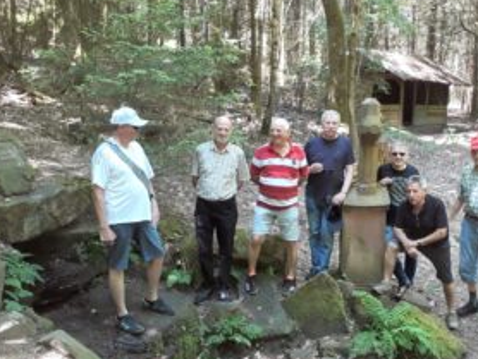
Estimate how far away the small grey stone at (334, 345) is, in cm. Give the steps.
Edges: (317, 345), (350, 345)
Actual span ≈ 28.9 cm
Span in the image = 350 - 317 = 33 px
Focal length ≈ 560 px
Distance = focal length · actual span / span in the image = 560 · 28.9 / 33 = 490.4 cm
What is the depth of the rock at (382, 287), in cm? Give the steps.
Edges: (371, 288), (393, 288)
Actual span ≈ 21.3 cm
Span in the image = 393 - 371 = 22 px
Distance = focal length · actual span / span in the image = 560 · 21.3 / 22 = 542.2 cm
